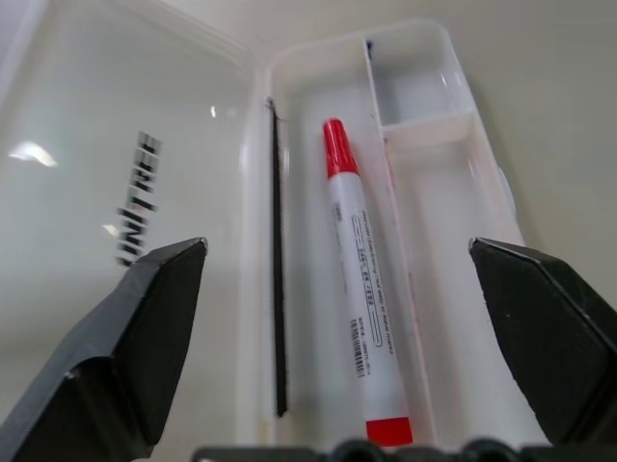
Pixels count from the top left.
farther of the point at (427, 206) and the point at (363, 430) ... The point at (427, 206)
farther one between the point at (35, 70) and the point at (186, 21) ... The point at (186, 21)
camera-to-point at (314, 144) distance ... 0.172 m
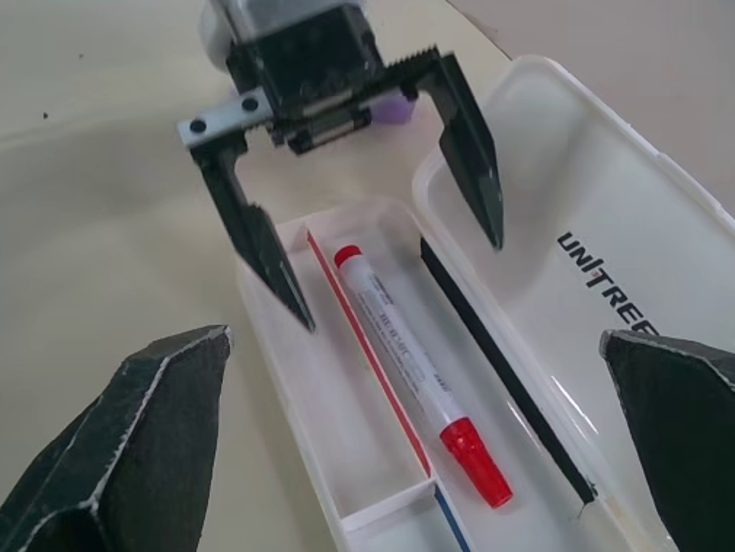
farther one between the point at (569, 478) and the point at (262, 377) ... The point at (262, 377)
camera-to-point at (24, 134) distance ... 0.334 m
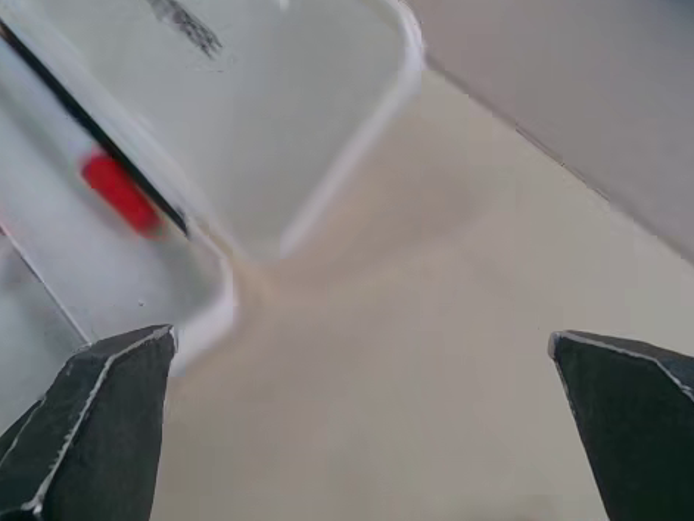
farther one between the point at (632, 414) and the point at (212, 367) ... The point at (212, 367)
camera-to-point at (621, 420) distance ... 0.083 m
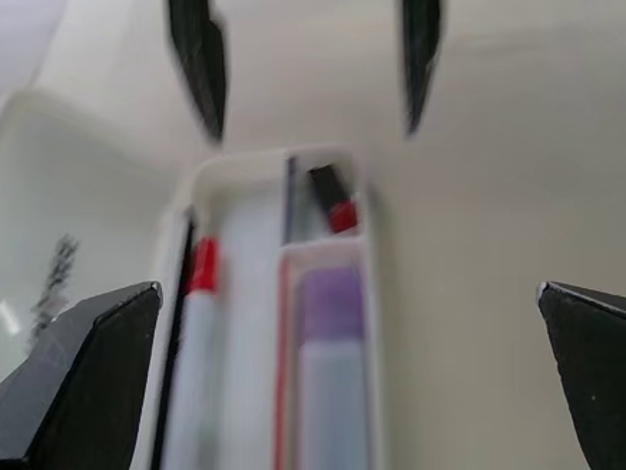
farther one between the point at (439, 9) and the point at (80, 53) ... The point at (80, 53)
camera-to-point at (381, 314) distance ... 0.237 m
